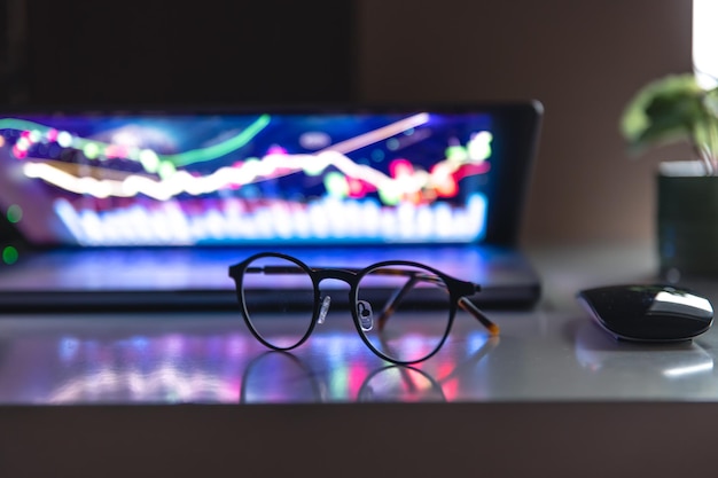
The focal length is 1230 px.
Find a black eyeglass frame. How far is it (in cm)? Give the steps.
Position in the image: (353, 296)
Endpoints: (236, 284), (498, 328)
Apparent span = √((498 − 236)² + (328 − 284)²) = 266 px
True span ≈ 15.0 cm
Distance from the camera = focal length × true span / apparent span = 1230 × 15.0 / 266 = 69.4 cm
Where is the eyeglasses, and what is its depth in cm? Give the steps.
Position in the image: (374, 303)
Endpoints: (236, 291), (498, 328)
Apparent span = √((498 − 236)² + (328 − 291)²) = 265 px
True span ≈ 16.2 cm
Distance from the camera = focal length × true span / apparent span = 1230 × 16.2 / 265 = 75.2 cm
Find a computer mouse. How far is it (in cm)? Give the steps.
Position in the image: (648, 312)
Endpoints: (577, 298), (712, 319)
Apparent span = √((712 − 577)² + (319 − 298)²) = 137 px
True span ≈ 7.6 cm
Distance from the camera = focal length × true span / apparent span = 1230 × 7.6 / 137 = 68.2 cm
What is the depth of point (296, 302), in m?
0.774
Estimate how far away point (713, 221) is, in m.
0.904
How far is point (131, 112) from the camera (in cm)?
84.0
